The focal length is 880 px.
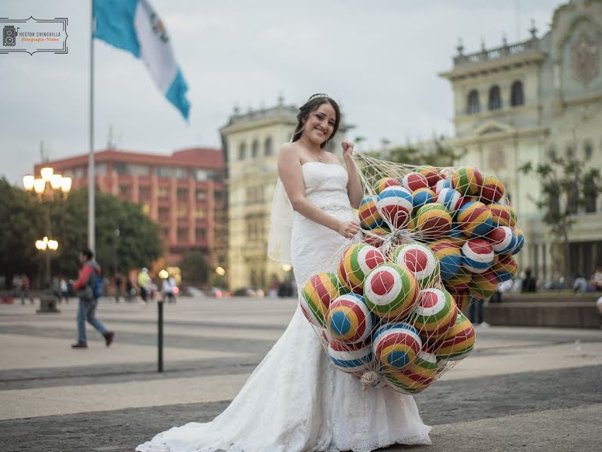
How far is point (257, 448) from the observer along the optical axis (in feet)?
16.5

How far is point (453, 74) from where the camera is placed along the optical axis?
65.8 metres

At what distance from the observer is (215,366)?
430 inches

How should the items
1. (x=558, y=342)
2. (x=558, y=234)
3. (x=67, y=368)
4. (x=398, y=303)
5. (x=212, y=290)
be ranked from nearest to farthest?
1. (x=398, y=303)
2. (x=67, y=368)
3. (x=558, y=342)
4. (x=558, y=234)
5. (x=212, y=290)

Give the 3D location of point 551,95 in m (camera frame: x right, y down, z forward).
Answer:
(17.37, -9.00, 60.29)

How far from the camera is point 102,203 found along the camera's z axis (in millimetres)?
77901

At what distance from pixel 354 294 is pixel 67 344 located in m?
11.1

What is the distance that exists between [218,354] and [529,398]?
612 centimetres

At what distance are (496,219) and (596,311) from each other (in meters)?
15.0

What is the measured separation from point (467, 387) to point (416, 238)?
375 centimetres

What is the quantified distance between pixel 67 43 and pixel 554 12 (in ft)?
187

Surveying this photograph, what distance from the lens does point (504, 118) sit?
62.9m

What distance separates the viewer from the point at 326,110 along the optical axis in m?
5.53

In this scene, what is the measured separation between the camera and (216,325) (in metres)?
21.5

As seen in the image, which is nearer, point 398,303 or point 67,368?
point 398,303

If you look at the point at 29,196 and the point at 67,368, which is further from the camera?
the point at 29,196

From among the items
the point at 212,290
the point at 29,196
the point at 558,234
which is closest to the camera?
the point at 558,234

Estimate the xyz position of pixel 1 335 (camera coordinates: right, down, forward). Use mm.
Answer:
(-5865, 2138, 17319)

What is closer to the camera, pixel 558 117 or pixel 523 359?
pixel 523 359

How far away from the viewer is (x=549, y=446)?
196 inches

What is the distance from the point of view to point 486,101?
2528 inches

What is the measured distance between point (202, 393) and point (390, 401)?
11.2 ft

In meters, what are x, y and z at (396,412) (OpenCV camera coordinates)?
(0.56, 1.10, 5.16)
